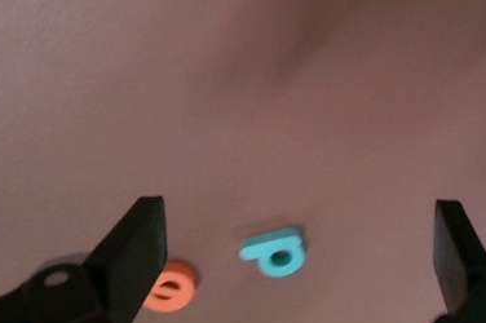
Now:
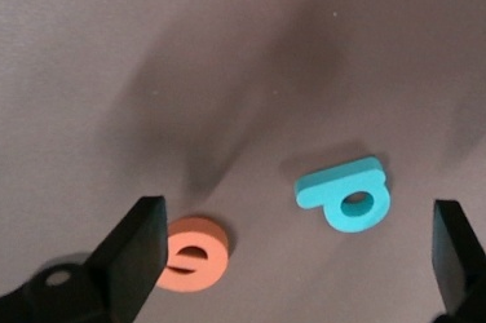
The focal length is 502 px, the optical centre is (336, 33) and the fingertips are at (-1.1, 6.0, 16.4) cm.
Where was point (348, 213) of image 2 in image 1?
[274, 264]
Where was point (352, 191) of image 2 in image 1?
[278, 250]
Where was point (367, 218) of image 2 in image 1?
[287, 268]
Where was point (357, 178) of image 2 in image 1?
[282, 241]
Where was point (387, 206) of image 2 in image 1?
[301, 260]
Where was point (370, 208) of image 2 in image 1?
[289, 262]
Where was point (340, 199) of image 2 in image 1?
[270, 255]
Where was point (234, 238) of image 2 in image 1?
[199, 276]
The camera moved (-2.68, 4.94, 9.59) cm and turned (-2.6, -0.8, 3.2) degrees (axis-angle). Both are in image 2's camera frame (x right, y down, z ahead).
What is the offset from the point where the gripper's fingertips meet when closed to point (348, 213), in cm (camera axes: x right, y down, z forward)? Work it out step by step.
Same point in image 1: (274, 264)
Lens distortion: small
Without the rotation = (274, 264) rotated by (2.6, 0.8, -3.2) degrees = (294, 239)
Disparity in x = 294 - 348 = -54 px
Pixels from centre = 294 - 336 = -42 px
Depth = (focal length * move right - pixels from centre * move ahead) / disparity = (502 * (-2.68) - (-42) * 9.59) / (-54) = (-1345.36 - (-402.78)) / (-54) = -942.58 / (-54) = 17.5 cm
Right of the camera = (x - centre x) * depth / focal length = (348 - 336) * 17.5 / 502 = 0.4 cm
Down from the camera = (y - centre y) * depth / focal length = (213 - 33) * 17.5 / 502 = 6.3 cm
From the fingertips = (right, down, depth) - fingertips = (0.4, 6.3, 17.5) - (-1.1, 6.0, 16.4) = (1.5, 0.3, 1.1) cm
Between the fingers? maybe
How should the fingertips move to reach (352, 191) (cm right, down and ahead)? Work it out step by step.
Same point in image 1: (278, 250)
Lens distortion: small
Without the rotation = (278, 250) rotated by (2.6, 0.8, -3.2) degrees = (297, 226)
Disparity in x = 297 - 352 = -55 px
Pixels from centre = 297 - 336 = -39 px
Depth = (focal length * move right - pixels from centre * move ahead) / disparity = (502 * (-2.68) - (-39) * 9.59) / (-55) = (-1345.36 - (-374.01)) / (-55) = -971.35 / (-55) = 17.7 cm
Right of the camera = (x - centre x) * depth / focal length = (352 - 336) * 17.7 / 502 = 0.6 cm
Down from the camera = (y - centre y) * depth / focal length = (191 - 33) * 17.7 / 502 = 5.6 cm
From the fingertips = (right, down, depth) - fingertips = (0.6, 5.6, 17.7) - (-1.1, 6.0, 16.4) = (1.7, -0.4, 1.3) cm
Between the fingers? maybe
